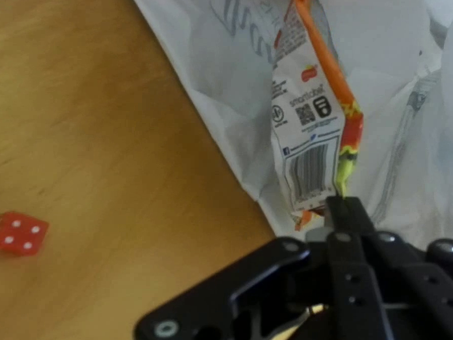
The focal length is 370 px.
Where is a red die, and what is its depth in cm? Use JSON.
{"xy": [18, 233], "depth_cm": 15.3}
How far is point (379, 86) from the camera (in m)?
0.384
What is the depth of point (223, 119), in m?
0.254
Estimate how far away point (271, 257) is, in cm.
11.3
